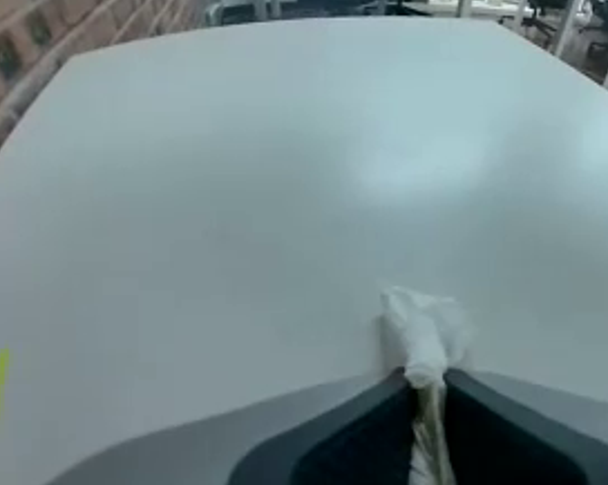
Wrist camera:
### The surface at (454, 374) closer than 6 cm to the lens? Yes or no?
No.

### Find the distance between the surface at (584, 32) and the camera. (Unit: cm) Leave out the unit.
238.0

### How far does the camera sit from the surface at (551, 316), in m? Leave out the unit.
0.116

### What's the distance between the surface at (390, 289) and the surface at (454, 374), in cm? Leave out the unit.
5.0

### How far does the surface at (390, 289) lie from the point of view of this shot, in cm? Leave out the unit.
13.9

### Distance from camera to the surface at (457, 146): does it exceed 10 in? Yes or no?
No.

